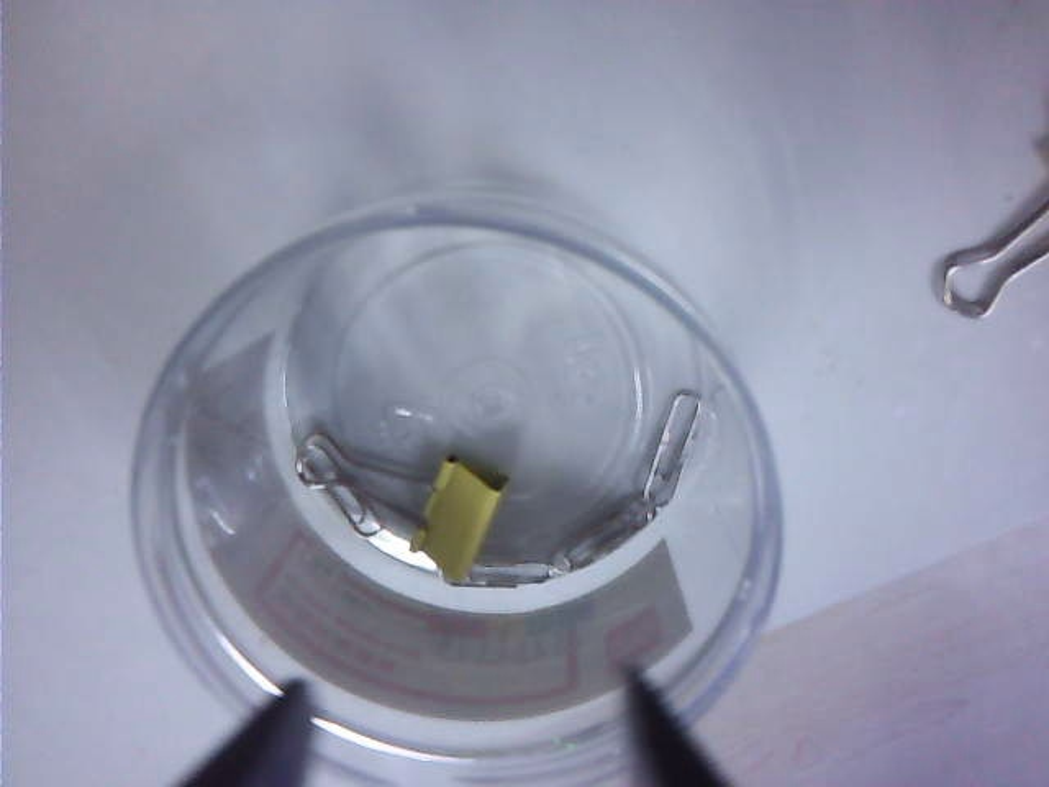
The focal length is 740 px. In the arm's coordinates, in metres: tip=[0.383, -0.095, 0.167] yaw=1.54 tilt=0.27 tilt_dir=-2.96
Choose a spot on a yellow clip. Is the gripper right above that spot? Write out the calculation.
Yellow clip: pixel (464, 499)
Spot straight below the gripper: (522, 470)
Gap right in the picture: about -0.013 m
Gap up in the picture: about -0.004 m
Picture right, in the arm's axes = (cos(yaw), sin(yaw)) = (cos(1.54), sin(1.54)) = (0.031, 1.000)
Picture up, in the arm's axes = (-sin(yaw), cos(yaw)) = (-1.000, 0.031)
Move = gap right * picture right + gap up * picture up = -0.013 * (0.031, 1.000) + (-0.004) * (-1.000, 0.031) = (0.004, -0.013) m
Target = tip + move = (0.383, -0.095) + (0.004, -0.013) = (0.387, -0.108) m
Distance to move = sqrt(0.004^2 + (-0.013)^2) = 0.014 m
Lined up (within 0.02 m)? 0.014 < 0.02, so yes
